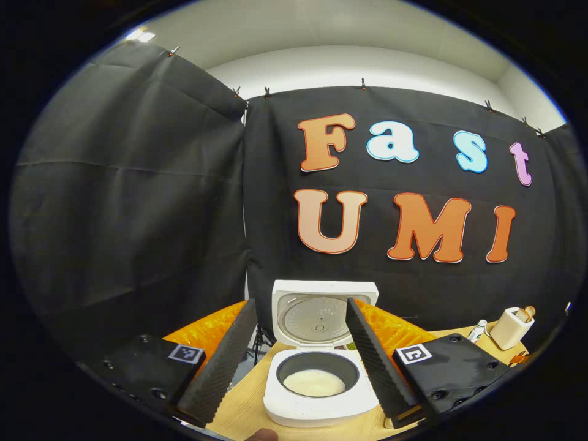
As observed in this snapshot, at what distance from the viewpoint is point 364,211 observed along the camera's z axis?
2.469ft

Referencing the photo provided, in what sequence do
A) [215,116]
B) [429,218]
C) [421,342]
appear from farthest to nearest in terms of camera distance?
[215,116] > [429,218] > [421,342]

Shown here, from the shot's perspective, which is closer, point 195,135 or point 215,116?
point 195,135

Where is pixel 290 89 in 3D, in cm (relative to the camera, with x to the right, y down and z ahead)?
(-3.0, -81.1, 84.1)

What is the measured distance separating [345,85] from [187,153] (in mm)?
831

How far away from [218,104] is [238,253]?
849 millimetres

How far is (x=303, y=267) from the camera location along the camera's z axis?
2.892 ft

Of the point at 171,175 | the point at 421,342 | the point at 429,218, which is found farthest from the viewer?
the point at 429,218

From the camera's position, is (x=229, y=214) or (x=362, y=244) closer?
(x=362, y=244)

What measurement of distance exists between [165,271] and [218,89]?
926 mm

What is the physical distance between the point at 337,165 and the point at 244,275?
78.2cm

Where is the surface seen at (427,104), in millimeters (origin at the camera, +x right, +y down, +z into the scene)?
(610, -612, 587)

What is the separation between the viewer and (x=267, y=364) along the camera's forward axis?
504mm

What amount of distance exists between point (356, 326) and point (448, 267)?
0.784 metres

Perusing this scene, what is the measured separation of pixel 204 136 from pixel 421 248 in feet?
3.396

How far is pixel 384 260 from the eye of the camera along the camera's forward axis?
0.726 metres

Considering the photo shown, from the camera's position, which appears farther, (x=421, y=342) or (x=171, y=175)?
(x=171, y=175)

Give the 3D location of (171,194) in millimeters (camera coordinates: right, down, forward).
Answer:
(-423, -101, 574)

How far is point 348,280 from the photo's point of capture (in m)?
0.793

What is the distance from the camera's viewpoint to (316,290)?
1.225 ft

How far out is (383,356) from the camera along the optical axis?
0.224 feet

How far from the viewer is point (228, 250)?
880 millimetres

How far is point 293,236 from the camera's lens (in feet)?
2.975
